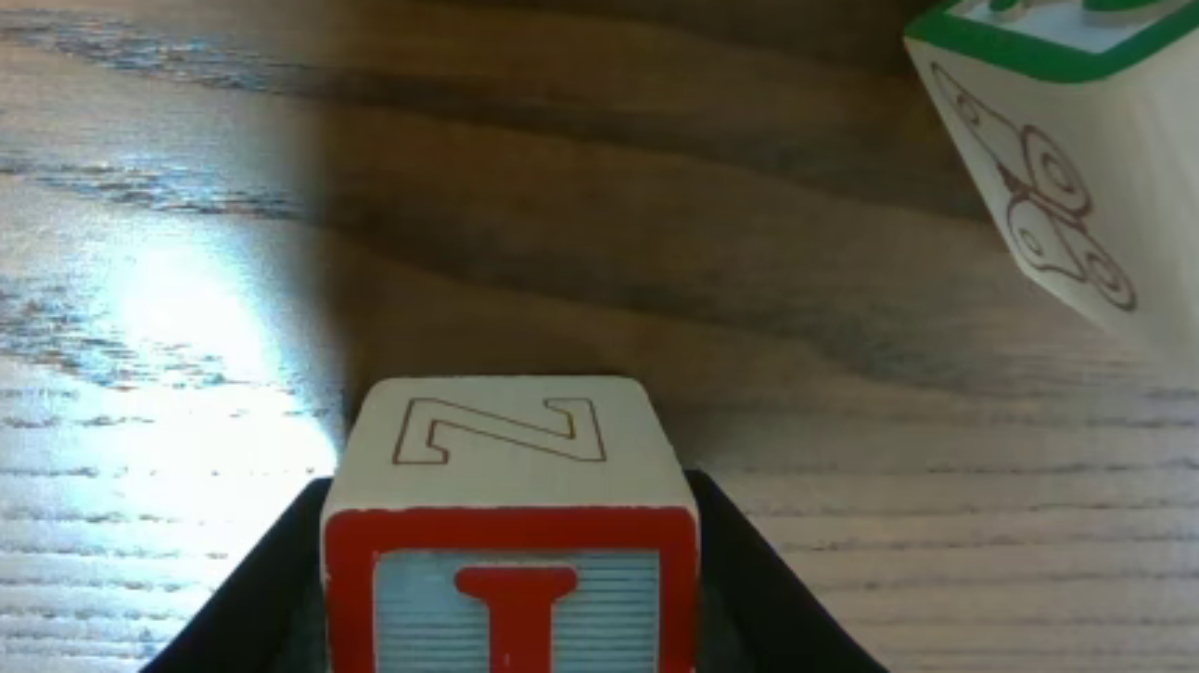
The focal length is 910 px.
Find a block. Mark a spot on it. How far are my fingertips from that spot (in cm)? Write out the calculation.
Where the fingertips would meet: pixel (493, 546), depth ~ 9.5 cm
Block: pixel (513, 535), depth ~ 7.1 cm
Forward = object depth - fingertip depth = 7.1 - 9.5 = -2.4 cm
Right of the fingertips ~ 0.2 cm
Down from the fingertips ~ -1.0 cm
Distance = sqrt(forward**2 + right**2 + down**2) = sqrt((-2.4)**2 + 0.2**2 + (-1.0)**2) = 2.6 cm
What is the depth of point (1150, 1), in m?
0.065
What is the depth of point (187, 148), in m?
0.090
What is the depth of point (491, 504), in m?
0.072
